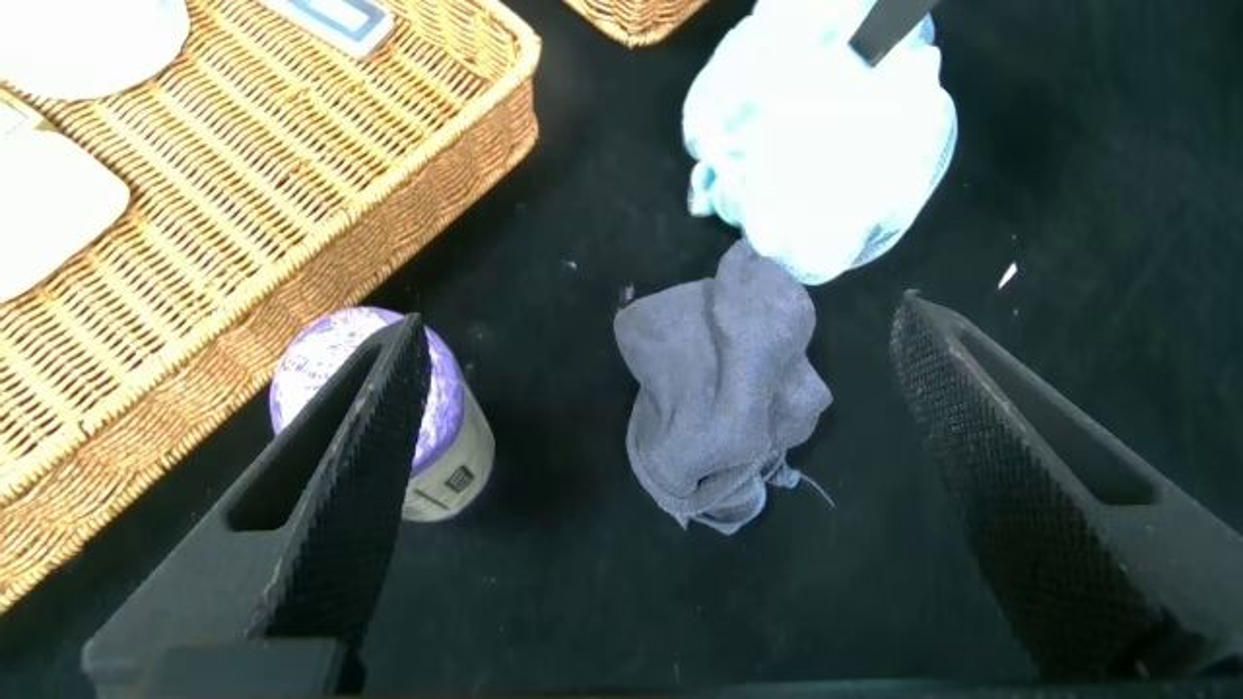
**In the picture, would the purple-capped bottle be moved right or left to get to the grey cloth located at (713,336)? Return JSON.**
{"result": "right"}

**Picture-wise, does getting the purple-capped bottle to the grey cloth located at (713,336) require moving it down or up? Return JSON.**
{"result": "up"}

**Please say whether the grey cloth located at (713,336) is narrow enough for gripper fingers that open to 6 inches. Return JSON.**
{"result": true}

